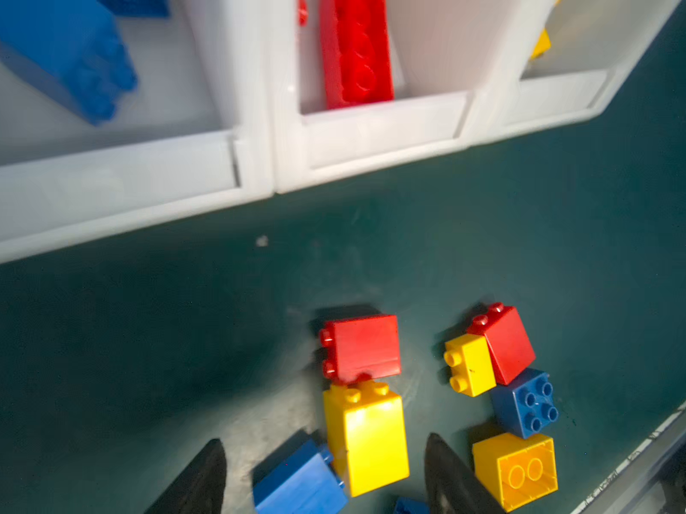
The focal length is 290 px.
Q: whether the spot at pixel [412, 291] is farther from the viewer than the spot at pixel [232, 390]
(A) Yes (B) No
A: A
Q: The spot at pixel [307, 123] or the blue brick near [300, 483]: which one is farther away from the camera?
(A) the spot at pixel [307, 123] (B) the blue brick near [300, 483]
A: B
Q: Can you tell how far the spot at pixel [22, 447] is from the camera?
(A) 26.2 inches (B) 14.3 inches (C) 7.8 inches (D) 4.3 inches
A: D
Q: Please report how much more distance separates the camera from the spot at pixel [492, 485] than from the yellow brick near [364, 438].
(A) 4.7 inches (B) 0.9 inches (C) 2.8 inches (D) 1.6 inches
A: D
